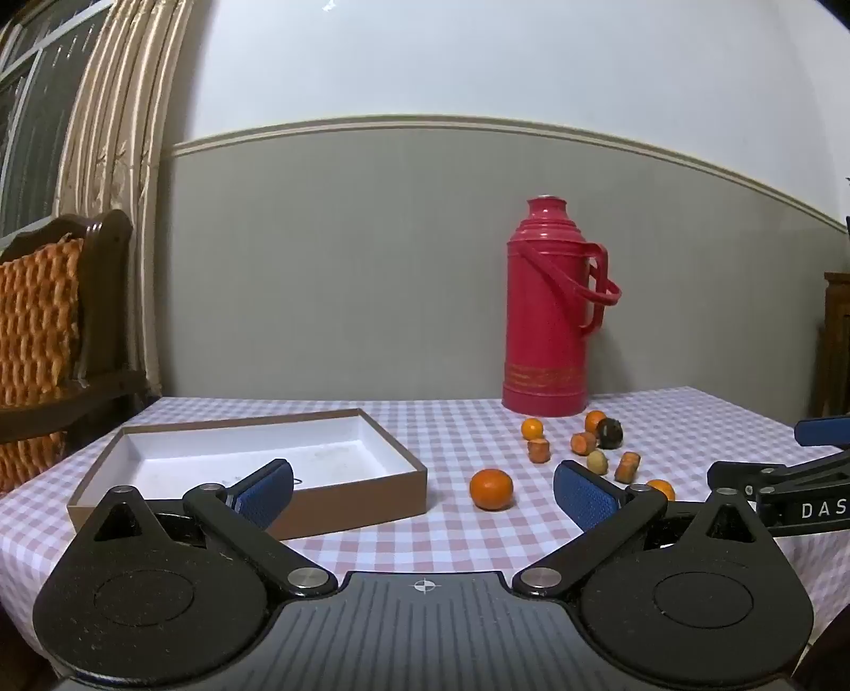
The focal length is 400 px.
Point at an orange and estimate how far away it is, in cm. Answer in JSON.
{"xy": [491, 488], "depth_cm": 34.8}
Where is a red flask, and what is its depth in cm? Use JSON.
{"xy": [550, 269], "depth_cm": 56.8}
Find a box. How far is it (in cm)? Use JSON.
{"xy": [391, 488], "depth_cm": 33.0}
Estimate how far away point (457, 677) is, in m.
0.040
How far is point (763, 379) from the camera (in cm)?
81.1
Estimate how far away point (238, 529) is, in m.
0.074
